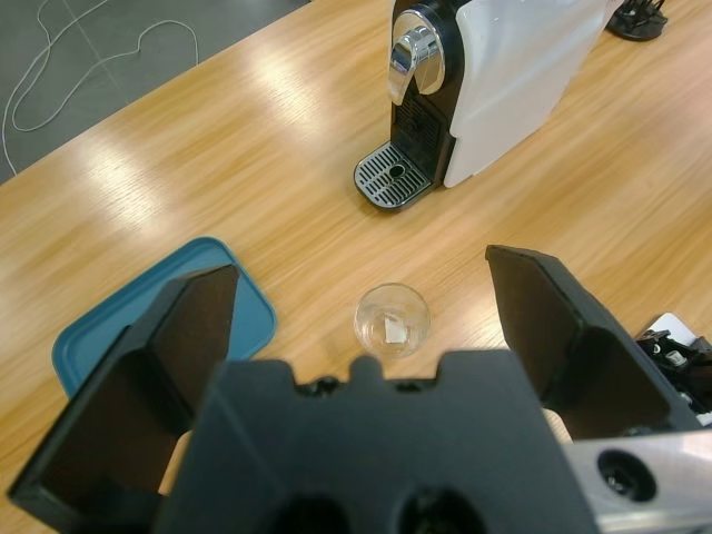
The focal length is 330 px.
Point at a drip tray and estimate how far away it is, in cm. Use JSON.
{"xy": [389, 180], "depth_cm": 41.5}
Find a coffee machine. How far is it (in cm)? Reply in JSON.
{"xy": [481, 69], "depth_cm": 26.1}
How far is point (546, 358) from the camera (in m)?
0.086
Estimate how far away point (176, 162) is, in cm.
46.5
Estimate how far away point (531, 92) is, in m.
0.343
